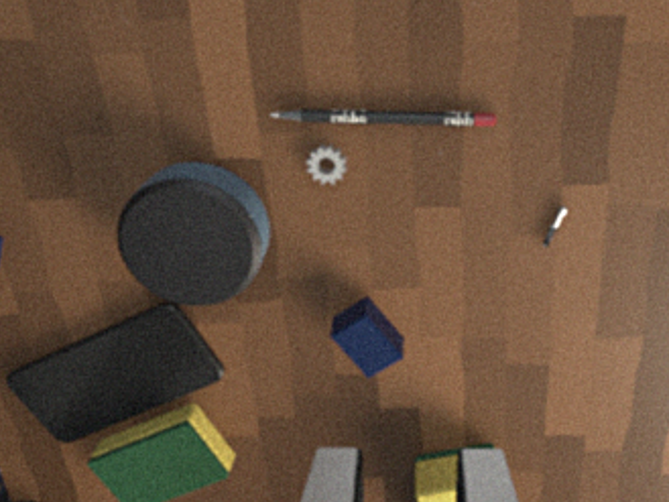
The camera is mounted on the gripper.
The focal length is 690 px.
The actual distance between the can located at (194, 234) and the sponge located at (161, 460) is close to 19cm.
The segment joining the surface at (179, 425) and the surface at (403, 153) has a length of 25cm.
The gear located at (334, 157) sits 41cm from the camera.
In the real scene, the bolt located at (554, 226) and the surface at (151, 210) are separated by 24cm, point to point.
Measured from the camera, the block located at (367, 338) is 45cm away.
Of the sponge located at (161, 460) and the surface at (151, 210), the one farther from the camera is the sponge located at (161, 460).
